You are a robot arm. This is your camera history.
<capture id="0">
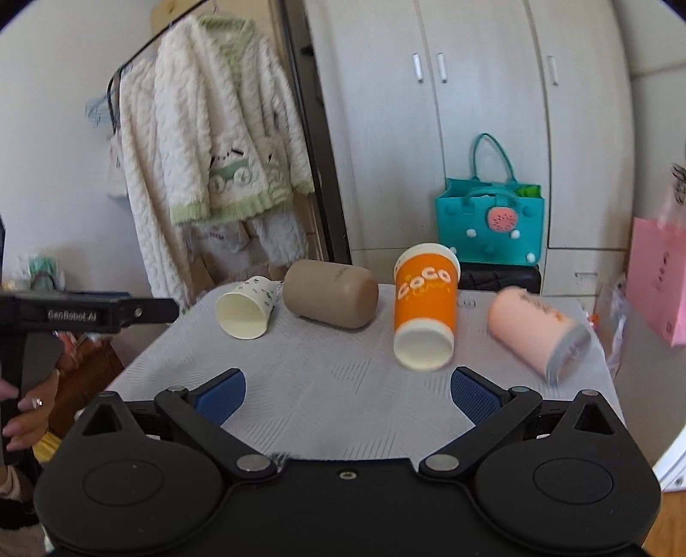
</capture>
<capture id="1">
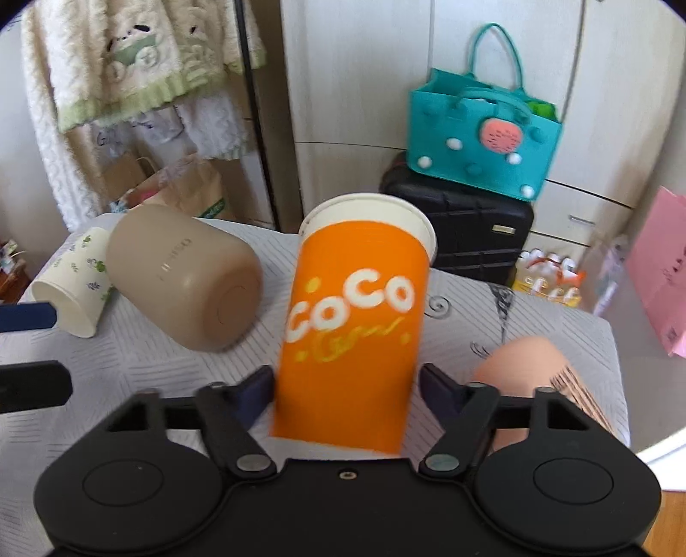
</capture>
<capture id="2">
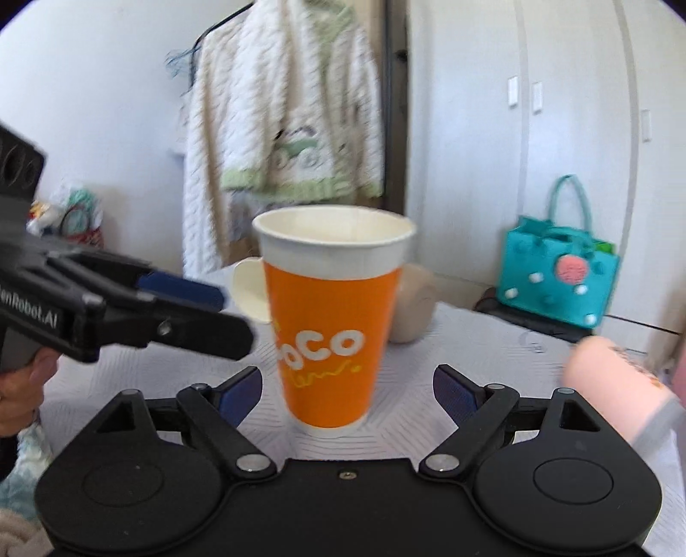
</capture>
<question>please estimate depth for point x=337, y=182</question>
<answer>About 0.76 metres.</answer>
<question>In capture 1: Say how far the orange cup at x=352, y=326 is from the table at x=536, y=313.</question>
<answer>My estimate is 0.17 metres.</answer>
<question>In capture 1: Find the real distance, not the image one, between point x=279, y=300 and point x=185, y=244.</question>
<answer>That's roughly 0.08 metres.</answer>
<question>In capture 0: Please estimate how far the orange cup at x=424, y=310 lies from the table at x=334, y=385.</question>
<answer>I get 0.11 metres.</answer>
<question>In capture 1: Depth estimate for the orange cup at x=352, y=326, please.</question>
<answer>It's roughly 0.13 metres from the lens.</answer>
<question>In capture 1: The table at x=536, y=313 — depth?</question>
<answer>Close to 0.21 metres.</answer>
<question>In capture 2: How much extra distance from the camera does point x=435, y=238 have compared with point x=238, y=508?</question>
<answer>Something like 0.90 metres.</answer>
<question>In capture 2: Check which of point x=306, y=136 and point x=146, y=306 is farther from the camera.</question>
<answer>It's point x=306, y=136.</answer>
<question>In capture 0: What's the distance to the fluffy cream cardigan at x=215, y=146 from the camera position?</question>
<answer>About 0.68 metres from the camera.</answer>
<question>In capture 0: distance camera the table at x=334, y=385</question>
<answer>It's roughly 0.30 metres from the lens.</answer>
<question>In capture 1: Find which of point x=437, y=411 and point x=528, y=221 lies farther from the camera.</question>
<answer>Farther: point x=528, y=221</answer>
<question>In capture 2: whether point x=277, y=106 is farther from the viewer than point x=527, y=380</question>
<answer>Yes.</answer>
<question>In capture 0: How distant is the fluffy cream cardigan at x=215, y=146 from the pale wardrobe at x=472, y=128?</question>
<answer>0.72 metres or so.</answer>
